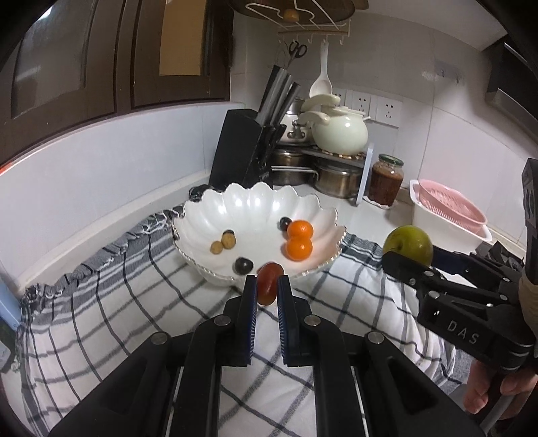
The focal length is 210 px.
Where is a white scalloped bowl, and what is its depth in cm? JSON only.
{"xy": [253, 213], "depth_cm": 43.9}
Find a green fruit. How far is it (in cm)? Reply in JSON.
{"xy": [410, 241], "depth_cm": 13.8}
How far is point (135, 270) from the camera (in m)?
0.305
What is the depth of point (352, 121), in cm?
43.5
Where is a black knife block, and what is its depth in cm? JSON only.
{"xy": [241, 148], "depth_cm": 43.7}
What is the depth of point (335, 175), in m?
0.542
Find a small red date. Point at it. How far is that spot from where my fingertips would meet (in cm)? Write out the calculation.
Where the fingertips would meet: pixel (266, 282), depth ~ 13.1 cm
Small red date: pixel (269, 272), depth ~ 13.2 cm
Forward = object depth - fingertip depth = 13.2 - 13.1 = 0.1 cm
Right of the fingertips ~ 0.2 cm
Down from the fingertips ~ -0.7 cm
Straight-line distance = sqrt(forward**2 + right**2 + down**2) = sqrt(0.1**2 + 0.2**2 + (-0.7)**2) = 0.7 cm
